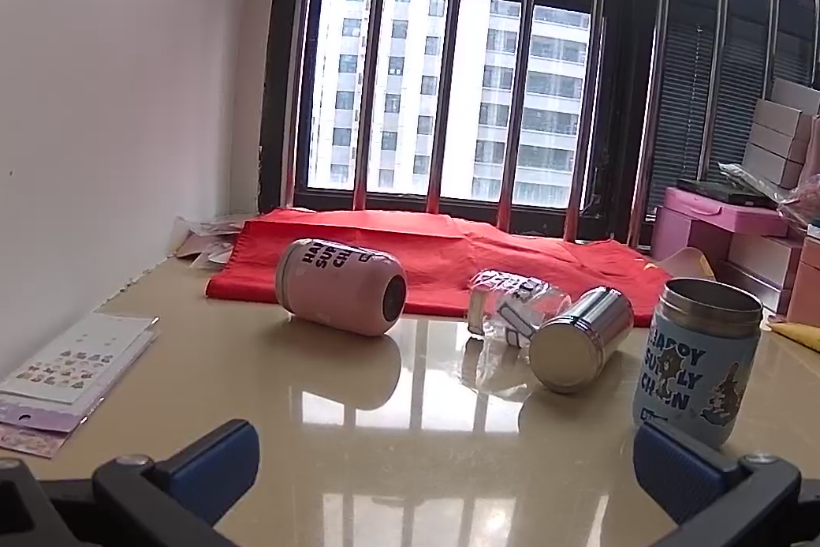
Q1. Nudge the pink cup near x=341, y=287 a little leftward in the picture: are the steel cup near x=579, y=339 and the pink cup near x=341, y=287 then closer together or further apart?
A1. Further apart

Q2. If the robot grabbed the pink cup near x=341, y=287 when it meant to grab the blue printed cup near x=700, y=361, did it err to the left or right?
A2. Left

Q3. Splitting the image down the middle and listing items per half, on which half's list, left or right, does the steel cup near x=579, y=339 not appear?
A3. Left

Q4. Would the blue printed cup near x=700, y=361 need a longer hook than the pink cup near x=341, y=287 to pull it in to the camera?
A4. No

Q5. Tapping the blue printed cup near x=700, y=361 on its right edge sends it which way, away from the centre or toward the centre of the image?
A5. Toward the centre

